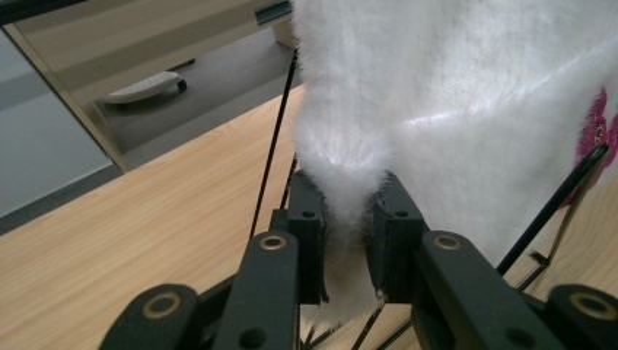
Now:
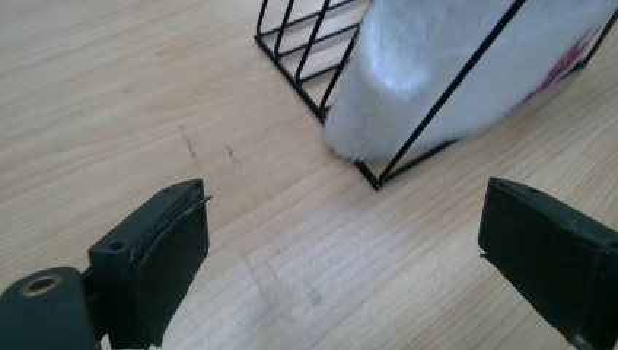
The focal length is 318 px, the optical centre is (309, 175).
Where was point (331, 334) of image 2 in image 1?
out of view
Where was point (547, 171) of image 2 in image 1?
out of view
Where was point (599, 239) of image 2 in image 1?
on the gripper
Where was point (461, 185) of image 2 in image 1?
out of view
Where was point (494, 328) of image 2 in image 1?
out of view
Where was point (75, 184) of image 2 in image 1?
out of view
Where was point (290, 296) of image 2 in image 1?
out of view
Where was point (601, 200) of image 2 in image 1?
out of view
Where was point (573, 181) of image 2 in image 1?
out of view
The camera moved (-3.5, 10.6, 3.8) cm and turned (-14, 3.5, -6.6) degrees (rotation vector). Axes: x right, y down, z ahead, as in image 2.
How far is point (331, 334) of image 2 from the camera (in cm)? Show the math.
In image 1: out of view, so can't triangulate
Depth by eye ≈ 14.8 cm
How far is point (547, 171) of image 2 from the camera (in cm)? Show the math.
In image 1: out of view, so can't triangulate
Depth by eye ≈ 18.8 cm
